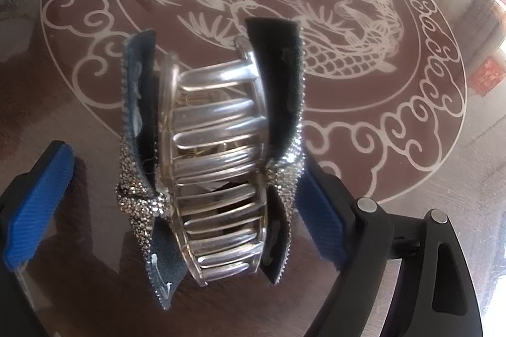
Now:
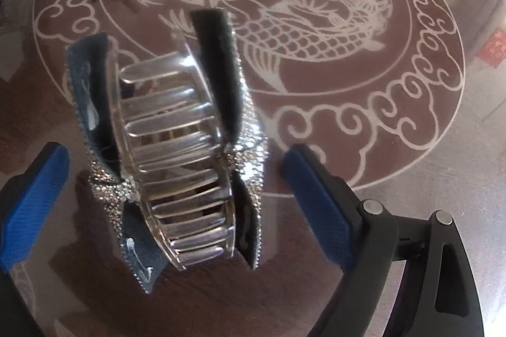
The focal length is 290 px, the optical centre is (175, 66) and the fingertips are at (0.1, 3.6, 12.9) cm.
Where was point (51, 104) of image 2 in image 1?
[56, 99]
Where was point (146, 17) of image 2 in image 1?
[161, 16]
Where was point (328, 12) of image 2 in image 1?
[345, 30]
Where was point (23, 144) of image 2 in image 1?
[20, 138]
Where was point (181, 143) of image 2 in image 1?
[226, 157]
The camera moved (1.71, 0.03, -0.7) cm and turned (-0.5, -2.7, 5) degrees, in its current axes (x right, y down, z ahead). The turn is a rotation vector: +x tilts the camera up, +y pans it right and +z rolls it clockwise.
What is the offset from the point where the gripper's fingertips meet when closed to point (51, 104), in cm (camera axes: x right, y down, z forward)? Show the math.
In image 1: (56, 99)
Lens distortion: too large to triangulate
Estimated depth ≈ 14.9 cm
Right of the camera ≈ -6.9 cm
Down from the camera ≈ 2.1 cm
From the fingertips = (right, down, depth) − fingertips = (-6.9, 2.1, 14.9) − (0.1, 3.6, 12.9) = (-7.0, -1.5, 2.0) cm
Would the fingertips close on that exact spot? no
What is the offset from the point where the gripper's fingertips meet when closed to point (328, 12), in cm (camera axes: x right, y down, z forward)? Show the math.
In image 1: (345, 30)
Lens distortion: too large to triangulate
Estimated depth ≈ 17.0 cm
Right of the camera ≈ 10.2 cm
Down from the camera ≈ -3.6 cm
From the fingertips = (right, down, depth) − fingertips = (10.2, -3.6, 17.0) − (0.1, 3.6, 12.9) = (10.1, -7.2, 4.1) cm
Would the fingertips close on that exact spot? no
